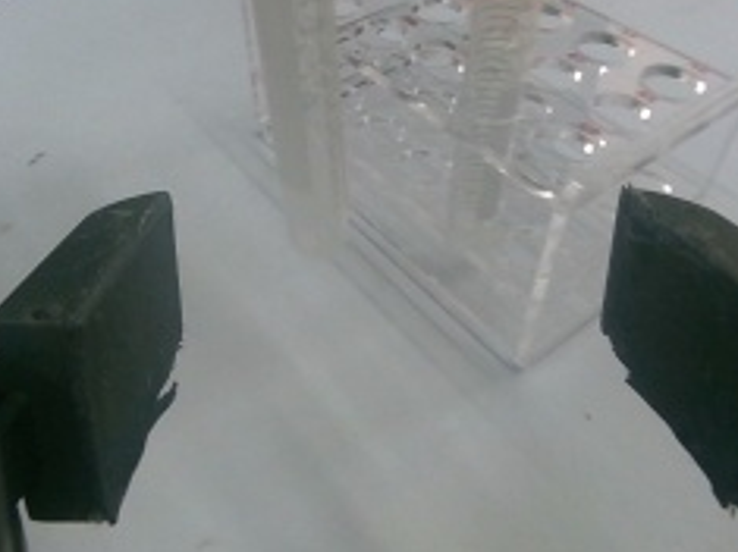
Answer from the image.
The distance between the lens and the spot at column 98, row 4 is 14.2 in.
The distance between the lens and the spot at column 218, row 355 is 8.5 in.
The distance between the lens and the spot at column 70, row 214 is 10.1 in.
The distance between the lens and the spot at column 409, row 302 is 9.1 in.
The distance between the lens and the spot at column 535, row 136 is 7.1 in.
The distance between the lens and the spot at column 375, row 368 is 8.5 in.
